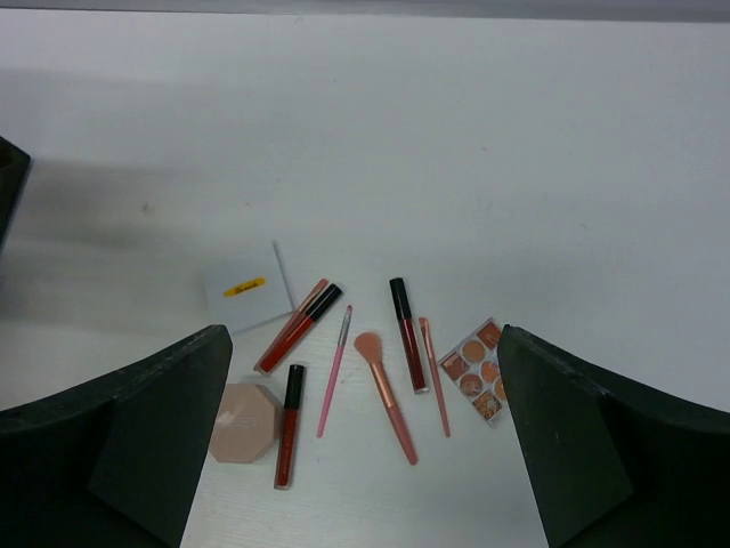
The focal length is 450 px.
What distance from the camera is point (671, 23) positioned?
47.5 centimetres

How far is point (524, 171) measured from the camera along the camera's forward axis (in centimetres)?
44.0

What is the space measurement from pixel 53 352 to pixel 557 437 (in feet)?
1.572

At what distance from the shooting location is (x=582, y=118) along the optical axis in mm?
451

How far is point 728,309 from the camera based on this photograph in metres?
0.386

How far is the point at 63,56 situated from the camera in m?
0.538

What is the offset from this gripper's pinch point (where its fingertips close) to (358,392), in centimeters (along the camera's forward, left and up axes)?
(24.6, 0.2, -8.5)

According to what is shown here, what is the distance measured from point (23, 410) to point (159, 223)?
42.2 cm

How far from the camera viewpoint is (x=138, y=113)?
19.81 inches

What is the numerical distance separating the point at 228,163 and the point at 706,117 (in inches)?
19.07

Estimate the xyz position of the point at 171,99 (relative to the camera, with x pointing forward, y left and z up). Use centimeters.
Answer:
(50.4, 21.4, 19.5)

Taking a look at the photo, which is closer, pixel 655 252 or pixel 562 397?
pixel 562 397

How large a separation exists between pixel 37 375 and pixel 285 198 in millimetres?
294

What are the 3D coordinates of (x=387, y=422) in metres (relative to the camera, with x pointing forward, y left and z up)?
(0.386, -0.023, -0.129)

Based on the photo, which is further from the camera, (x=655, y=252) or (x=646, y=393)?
(x=655, y=252)

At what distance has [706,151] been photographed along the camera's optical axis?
429 millimetres

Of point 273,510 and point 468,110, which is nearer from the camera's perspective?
point 273,510

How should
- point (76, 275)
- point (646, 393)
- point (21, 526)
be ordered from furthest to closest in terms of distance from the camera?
point (76, 275) → point (646, 393) → point (21, 526)

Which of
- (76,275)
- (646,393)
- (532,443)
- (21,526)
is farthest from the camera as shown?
(76,275)

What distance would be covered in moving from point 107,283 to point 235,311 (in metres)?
0.143

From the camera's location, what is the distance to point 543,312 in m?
0.399

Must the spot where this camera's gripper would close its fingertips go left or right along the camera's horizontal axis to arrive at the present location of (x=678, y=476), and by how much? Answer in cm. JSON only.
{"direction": "right", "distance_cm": 4.5}

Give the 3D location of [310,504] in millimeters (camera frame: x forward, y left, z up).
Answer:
(374, 42, -194)

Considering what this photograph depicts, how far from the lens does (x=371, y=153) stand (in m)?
0.461

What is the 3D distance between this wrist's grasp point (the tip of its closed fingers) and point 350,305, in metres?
0.269

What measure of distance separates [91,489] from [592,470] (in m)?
0.092

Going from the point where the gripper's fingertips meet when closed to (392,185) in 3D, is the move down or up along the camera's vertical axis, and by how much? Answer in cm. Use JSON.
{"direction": "up", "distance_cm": 10.7}
